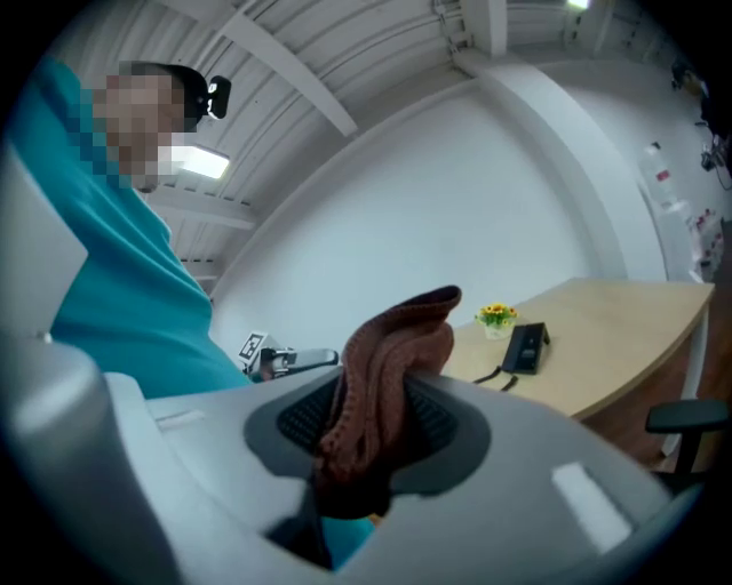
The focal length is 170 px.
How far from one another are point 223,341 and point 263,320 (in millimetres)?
1764

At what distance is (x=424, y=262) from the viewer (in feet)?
4.108

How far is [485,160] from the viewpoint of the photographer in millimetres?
991

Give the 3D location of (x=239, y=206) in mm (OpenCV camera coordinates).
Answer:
(-1593, -1025, 1747)

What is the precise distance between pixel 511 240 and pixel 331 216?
59.92 inches

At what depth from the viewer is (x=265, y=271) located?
2.021m

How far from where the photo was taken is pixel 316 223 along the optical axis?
1.645 m

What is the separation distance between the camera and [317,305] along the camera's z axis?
67.09 inches

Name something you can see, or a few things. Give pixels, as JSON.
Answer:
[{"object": "brown cloth", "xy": [388, 366]}, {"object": "pale wooden table", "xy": [623, 343]}, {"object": "black desk phone", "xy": [526, 347]}]

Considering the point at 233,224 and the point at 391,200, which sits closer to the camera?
the point at 391,200

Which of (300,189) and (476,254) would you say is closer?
(476,254)

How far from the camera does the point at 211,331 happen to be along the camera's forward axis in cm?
313.4

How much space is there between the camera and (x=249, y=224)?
187.2 cm

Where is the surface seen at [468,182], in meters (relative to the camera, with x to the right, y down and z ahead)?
(0.755, -0.795, 1.067)

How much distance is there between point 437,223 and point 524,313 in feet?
2.750

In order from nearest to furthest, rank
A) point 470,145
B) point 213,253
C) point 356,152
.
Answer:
point 470,145, point 356,152, point 213,253

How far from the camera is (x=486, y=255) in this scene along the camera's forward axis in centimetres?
106.3

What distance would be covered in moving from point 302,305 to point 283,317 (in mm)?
382
